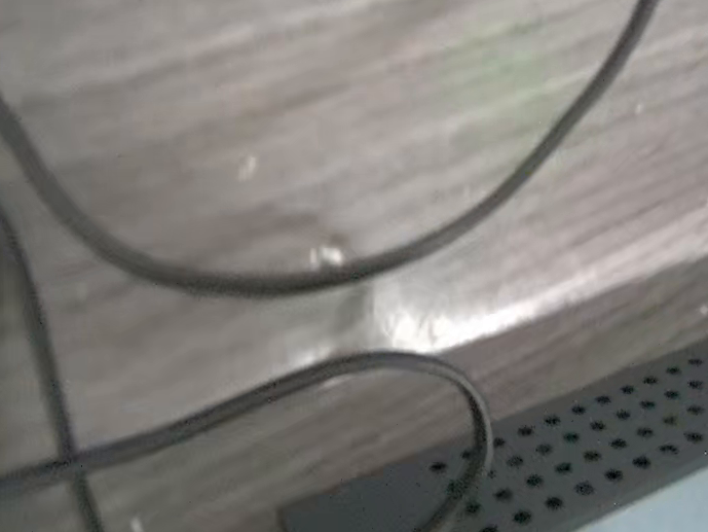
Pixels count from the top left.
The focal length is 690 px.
Are the camera and the point at (217,125) separated by more than 5 cm? Reply YES or NO. YES.
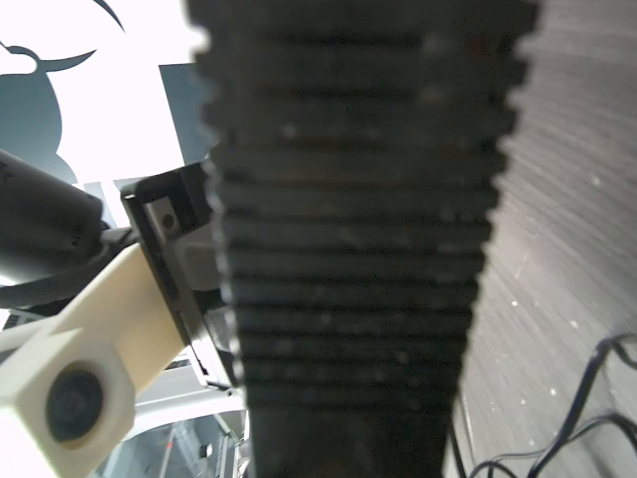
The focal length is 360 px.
Are the camera and the point at (549,425) separated by more than 28 cm? Reply YES or NO. NO.
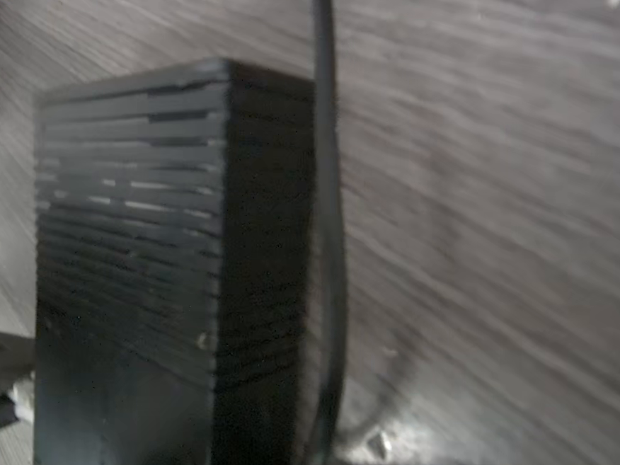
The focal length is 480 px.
Are the camera and the point at (185,211) separated by more than 4 cm? Reply YES or NO. YES.
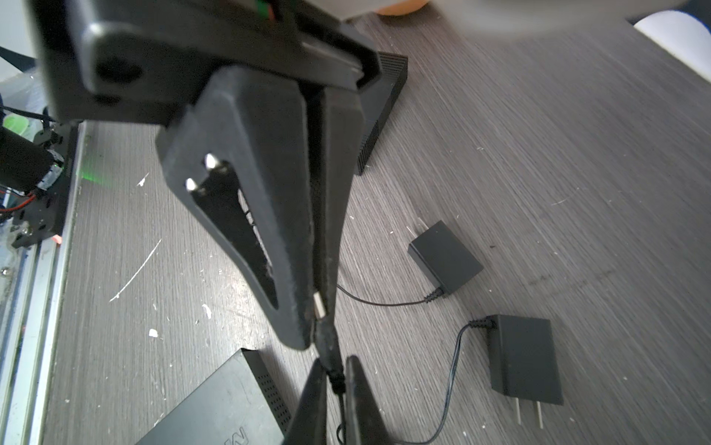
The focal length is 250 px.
Are the camera and the point at (308,264) separated by more than 4.5 cm? Reply YES or NO. YES.
